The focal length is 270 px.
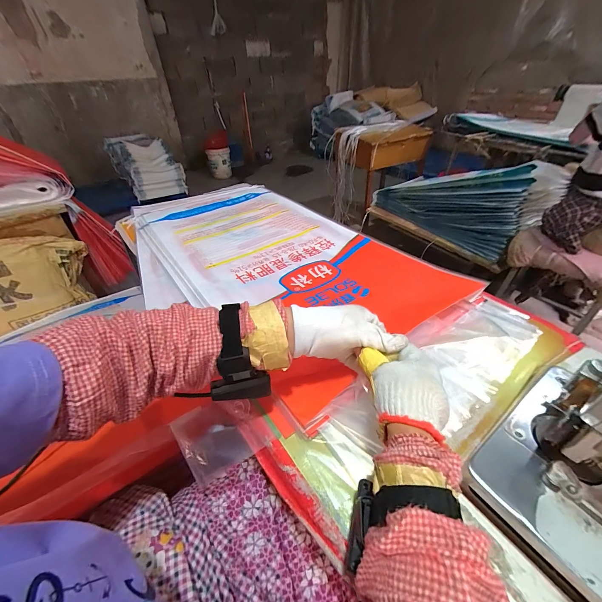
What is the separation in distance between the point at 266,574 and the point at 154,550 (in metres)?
0.14

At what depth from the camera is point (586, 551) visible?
242mm

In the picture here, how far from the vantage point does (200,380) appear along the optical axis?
11.53 inches

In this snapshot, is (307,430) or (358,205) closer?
(307,430)

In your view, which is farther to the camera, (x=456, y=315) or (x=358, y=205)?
(x=358, y=205)

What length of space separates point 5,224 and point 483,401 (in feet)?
4.35

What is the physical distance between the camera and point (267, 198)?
0.94m

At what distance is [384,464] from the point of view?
9.17 inches

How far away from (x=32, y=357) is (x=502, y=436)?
0.47 meters

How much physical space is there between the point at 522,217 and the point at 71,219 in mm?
1929

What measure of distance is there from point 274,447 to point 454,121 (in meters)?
2.62

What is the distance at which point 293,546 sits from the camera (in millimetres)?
390

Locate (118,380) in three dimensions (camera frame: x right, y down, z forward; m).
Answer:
(-0.166, 0.072, 0.248)

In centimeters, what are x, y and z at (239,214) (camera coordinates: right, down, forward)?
(-19.0, -26.8, 85.1)

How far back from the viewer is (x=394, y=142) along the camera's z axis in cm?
190.8

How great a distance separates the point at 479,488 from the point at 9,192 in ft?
4.39

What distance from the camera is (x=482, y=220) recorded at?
142.3cm

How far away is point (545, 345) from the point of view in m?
0.45

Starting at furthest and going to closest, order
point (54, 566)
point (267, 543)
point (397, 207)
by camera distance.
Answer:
1. point (397, 207)
2. point (267, 543)
3. point (54, 566)

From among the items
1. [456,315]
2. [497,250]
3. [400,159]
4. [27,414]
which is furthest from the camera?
[400,159]

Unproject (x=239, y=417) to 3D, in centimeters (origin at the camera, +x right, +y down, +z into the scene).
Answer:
(-8.7, 16.4, 38.5)

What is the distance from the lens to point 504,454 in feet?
1.03
